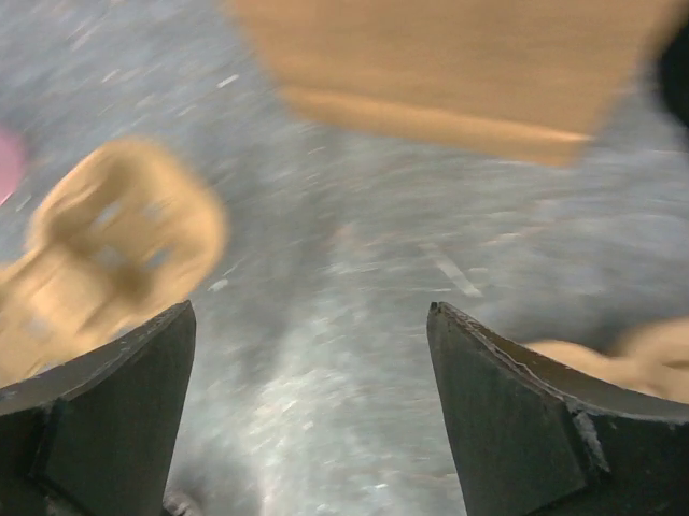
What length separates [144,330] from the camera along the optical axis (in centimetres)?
11.5

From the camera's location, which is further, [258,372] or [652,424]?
[258,372]

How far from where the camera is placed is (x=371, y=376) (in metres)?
0.414

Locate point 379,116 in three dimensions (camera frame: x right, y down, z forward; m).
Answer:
(0.030, -0.127, 0.419)

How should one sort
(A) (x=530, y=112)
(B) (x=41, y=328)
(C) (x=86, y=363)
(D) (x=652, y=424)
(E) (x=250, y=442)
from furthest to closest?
(E) (x=250, y=442) → (A) (x=530, y=112) → (B) (x=41, y=328) → (C) (x=86, y=363) → (D) (x=652, y=424)

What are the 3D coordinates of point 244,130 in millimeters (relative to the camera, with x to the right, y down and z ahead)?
(-106, -135, 487)

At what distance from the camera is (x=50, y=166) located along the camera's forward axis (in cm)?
53.4

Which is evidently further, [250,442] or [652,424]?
[250,442]

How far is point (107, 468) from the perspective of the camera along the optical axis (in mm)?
84

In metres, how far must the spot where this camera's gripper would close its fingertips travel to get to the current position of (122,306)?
0.188

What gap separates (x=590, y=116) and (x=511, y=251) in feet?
0.410

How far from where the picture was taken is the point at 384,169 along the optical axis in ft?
1.467

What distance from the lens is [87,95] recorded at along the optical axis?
542mm

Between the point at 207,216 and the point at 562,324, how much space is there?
0.970 feet

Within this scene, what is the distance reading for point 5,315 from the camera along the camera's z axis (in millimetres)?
258

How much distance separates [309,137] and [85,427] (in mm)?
422

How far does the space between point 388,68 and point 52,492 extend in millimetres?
329

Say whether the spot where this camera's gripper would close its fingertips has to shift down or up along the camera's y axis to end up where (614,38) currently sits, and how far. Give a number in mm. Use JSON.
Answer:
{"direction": "up", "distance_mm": 132}

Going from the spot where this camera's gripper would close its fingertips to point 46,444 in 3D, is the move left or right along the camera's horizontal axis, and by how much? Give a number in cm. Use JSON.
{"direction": "left", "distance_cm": 3.2}

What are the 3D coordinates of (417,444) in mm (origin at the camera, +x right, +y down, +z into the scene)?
(61, 158, 396)

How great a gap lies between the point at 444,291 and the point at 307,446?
184 mm

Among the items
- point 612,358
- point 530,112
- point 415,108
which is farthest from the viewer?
point 415,108

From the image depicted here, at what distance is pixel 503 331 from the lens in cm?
40.0

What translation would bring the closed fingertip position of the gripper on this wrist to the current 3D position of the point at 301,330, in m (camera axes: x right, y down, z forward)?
(-0.029, 0.051, 0.285)

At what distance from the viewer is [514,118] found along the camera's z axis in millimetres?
360

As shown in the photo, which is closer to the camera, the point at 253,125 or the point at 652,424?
the point at 652,424

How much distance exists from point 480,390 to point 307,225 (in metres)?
0.360
